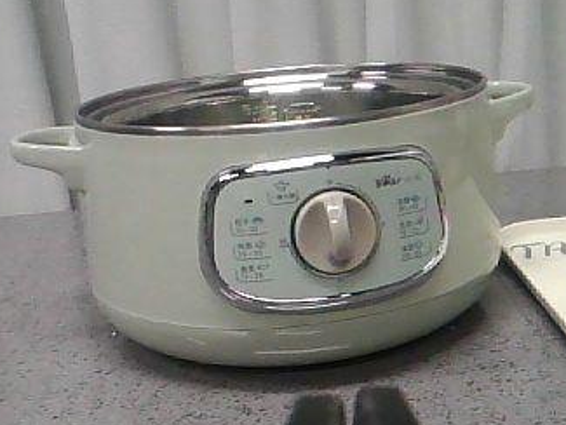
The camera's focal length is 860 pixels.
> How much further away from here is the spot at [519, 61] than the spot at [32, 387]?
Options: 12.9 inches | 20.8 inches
12.9 inches
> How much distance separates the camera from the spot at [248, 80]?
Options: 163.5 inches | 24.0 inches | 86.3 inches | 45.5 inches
24.0 inches
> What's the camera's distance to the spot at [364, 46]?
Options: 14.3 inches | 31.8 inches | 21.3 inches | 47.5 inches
31.8 inches
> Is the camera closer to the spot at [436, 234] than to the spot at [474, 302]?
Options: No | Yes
Yes
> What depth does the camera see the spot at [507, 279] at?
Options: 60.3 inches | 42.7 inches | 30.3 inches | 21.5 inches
21.5 inches
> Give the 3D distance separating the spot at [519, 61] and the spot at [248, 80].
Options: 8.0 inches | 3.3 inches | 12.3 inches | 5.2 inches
12.3 inches
